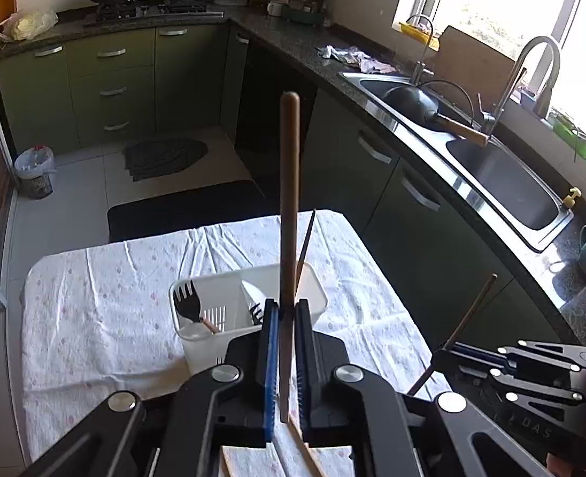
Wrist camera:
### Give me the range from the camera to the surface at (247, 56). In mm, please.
1396

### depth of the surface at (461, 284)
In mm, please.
705

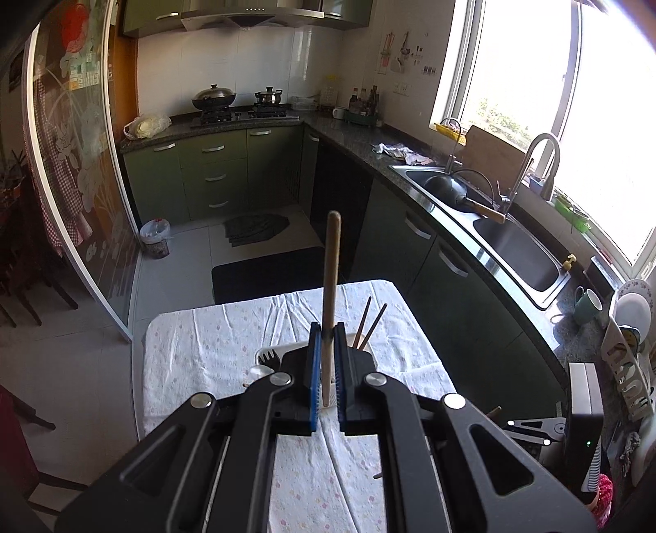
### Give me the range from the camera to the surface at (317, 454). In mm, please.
331

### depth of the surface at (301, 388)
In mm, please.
78

